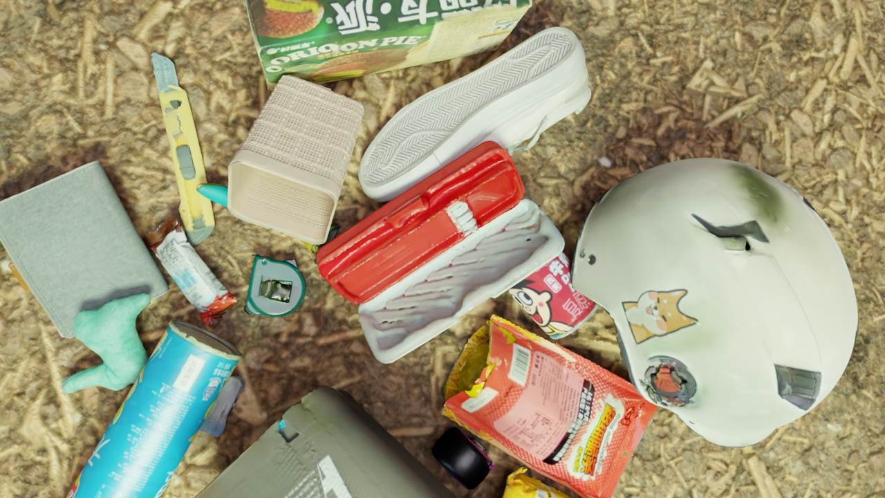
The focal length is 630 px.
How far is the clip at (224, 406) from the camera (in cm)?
58.4
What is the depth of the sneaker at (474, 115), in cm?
61.6
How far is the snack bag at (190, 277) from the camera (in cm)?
57.9
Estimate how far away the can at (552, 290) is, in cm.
62.1
